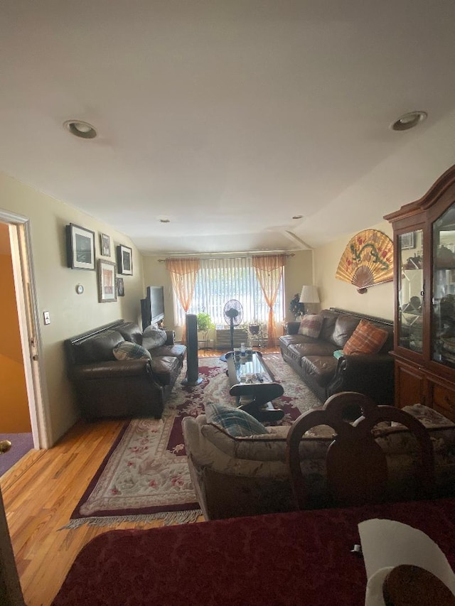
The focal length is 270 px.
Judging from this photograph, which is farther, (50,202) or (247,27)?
(50,202)

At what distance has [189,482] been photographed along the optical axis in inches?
76.0

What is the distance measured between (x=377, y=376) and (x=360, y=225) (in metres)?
2.19

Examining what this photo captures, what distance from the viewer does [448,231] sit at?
1.75 metres

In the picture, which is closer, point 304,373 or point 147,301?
point 304,373

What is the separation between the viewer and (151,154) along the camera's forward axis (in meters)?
1.87

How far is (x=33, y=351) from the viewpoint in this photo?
2326mm

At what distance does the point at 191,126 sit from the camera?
1549mm

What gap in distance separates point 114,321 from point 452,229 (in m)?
3.90

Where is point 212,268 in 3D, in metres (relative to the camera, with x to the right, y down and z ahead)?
(-0.34, -0.78, 6.00)

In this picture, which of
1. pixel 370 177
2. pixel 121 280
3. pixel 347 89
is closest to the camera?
pixel 347 89

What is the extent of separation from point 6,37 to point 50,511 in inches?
96.1

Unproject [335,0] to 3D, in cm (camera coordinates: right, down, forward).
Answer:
(35, -99, 88)

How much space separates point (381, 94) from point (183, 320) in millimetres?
5256

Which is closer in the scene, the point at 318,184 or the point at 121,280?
the point at 318,184

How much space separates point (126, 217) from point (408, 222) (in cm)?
315

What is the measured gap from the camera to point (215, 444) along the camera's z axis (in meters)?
1.04

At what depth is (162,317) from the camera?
17.0 ft

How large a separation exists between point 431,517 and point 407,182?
2487 mm

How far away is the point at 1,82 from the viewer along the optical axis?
1.15 meters

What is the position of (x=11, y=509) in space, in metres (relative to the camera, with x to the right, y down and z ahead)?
(-1.41, 1.35, 1.75)

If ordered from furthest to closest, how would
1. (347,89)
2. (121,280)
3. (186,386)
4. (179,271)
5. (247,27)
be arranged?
(179,271) → (121,280) → (186,386) → (347,89) → (247,27)

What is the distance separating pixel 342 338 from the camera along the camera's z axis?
3.73m
